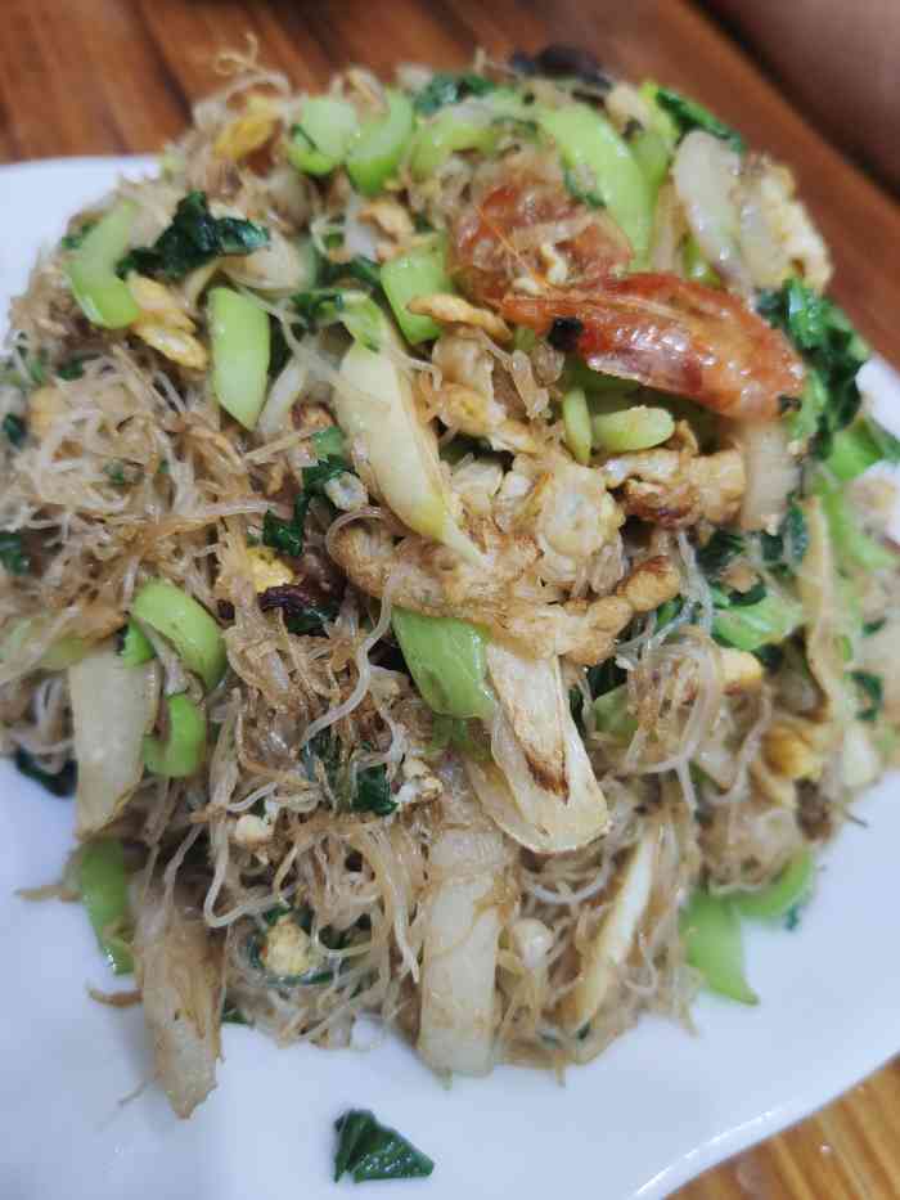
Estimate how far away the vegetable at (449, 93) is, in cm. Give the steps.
Edges: (415, 108), (493, 81)
Real size ~ 2.5 cm
Size in pixels = sqrt((493 - 415)**2 + (108 - 81)**2) = 83 px
Focal length ~ 900 px
Distance = focal length * real size / size in pixels = 900 * 2.5 / 83 = 27.1 cm
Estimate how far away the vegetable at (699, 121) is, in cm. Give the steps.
Edges: (653, 95), (740, 151)
Real size ~ 2.2 cm
Size in pixels = sqrt((740 - 653)**2 + (151 - 95)**2) = 103 px
Distance = focal length * real size / size in pixels = 900 * 2.2 / 103 = 19.2 cm
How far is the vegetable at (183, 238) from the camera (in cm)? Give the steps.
Edges: (117, 273), (250, 219)
Real size ~ 2.6 cm
Size in pixels = sqrt((250 - 117)**2 + (273 - 219)**2) = 144 px
Distance = focal length * real size / size in pixels = 900 * 2.6 / 144 = 16.2 cm
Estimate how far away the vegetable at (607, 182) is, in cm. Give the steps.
Edges: (539, 105), (647, 253)
Real size ~ 3.3 cm
Size in pixels = sqrt((647 - 539)**2 + (253 - 105)**2) = 183 px
Distance = focal length * real size / size in pixels = 900 * 3.3 / 183 = 16.2 cm
